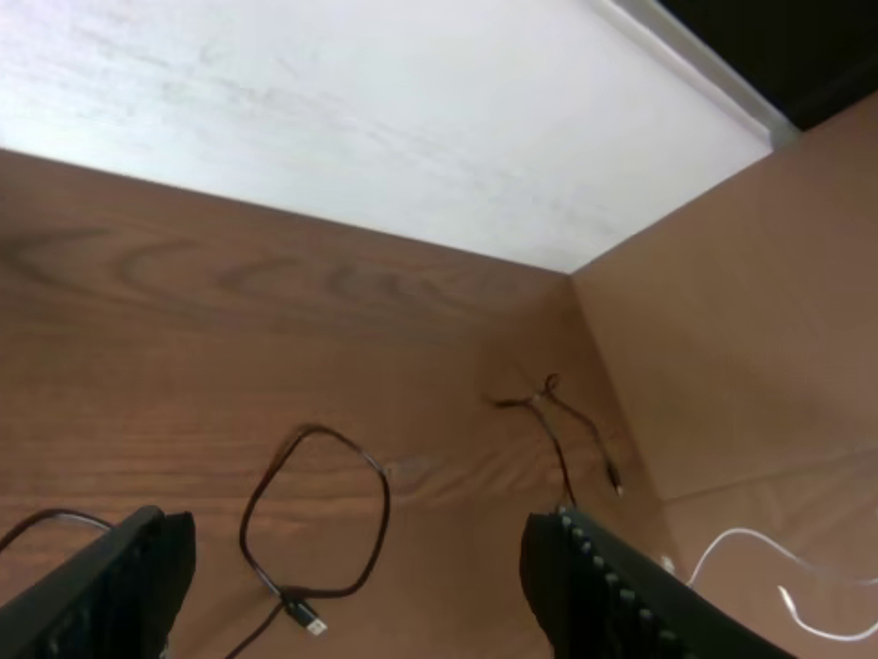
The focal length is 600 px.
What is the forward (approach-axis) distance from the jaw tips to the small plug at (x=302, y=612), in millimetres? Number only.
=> 268
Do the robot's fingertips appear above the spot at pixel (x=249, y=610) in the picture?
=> yes
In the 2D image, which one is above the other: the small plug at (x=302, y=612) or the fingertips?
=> the fingertips
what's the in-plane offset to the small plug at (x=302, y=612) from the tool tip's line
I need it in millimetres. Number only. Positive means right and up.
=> -49, -355
